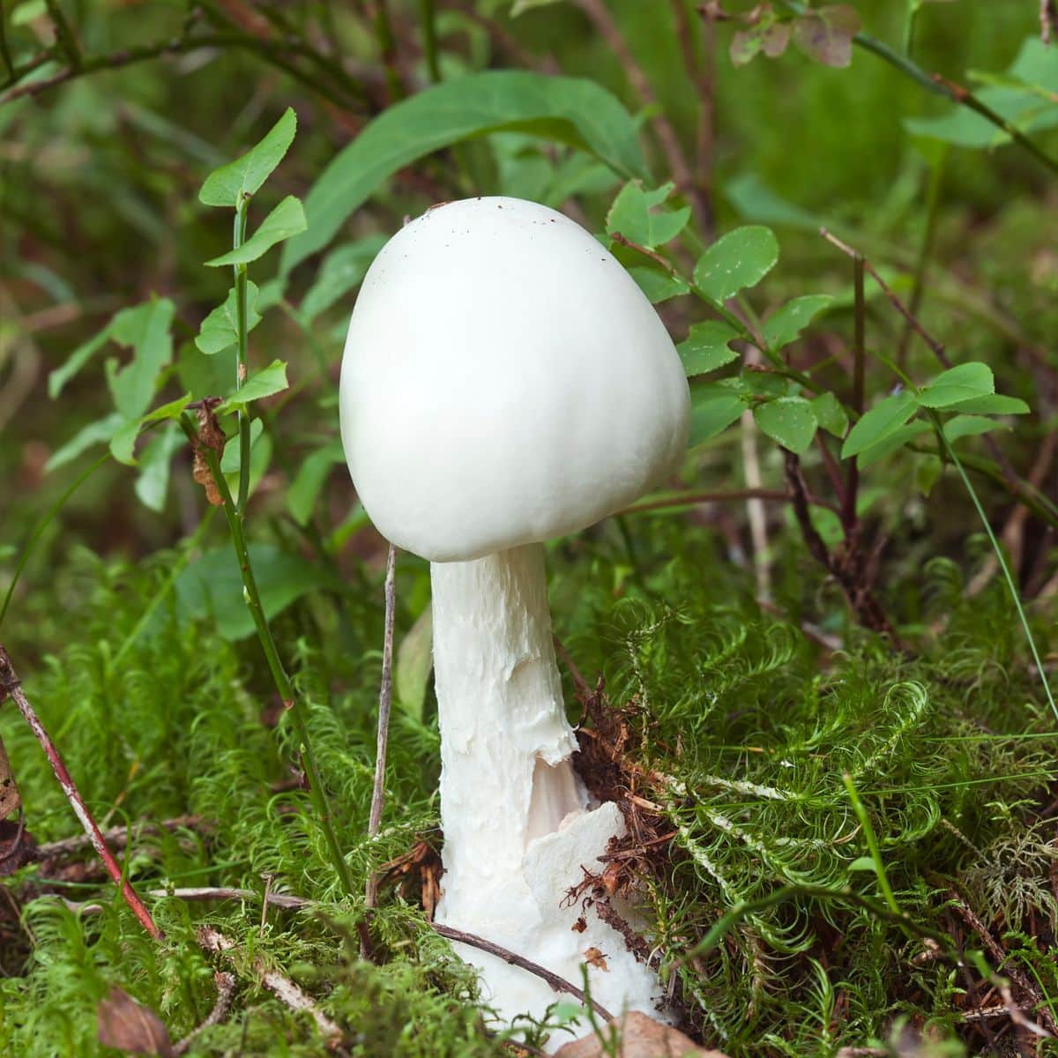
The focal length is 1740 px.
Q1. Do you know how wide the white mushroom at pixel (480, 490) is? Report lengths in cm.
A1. roughly 4.9 centimeters

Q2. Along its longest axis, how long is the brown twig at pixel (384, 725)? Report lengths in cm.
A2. roughly 7.4 centimeters

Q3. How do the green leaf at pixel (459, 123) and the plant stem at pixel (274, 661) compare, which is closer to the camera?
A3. the plant stem

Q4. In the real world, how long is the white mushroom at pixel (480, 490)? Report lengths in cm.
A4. roughly 13.5 centimeters

